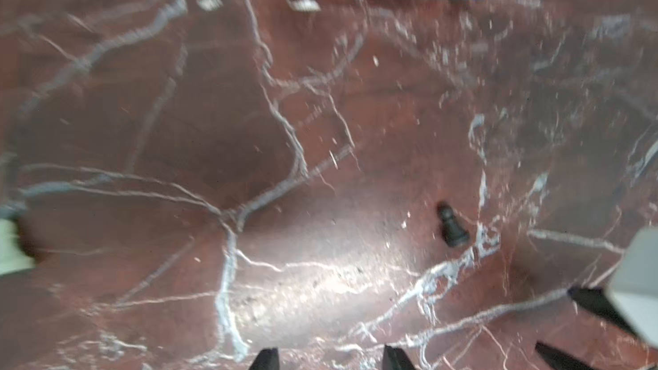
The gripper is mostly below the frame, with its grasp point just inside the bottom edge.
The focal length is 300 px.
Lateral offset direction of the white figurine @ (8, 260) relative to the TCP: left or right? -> left
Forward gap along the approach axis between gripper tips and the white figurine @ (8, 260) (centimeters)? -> 4.8
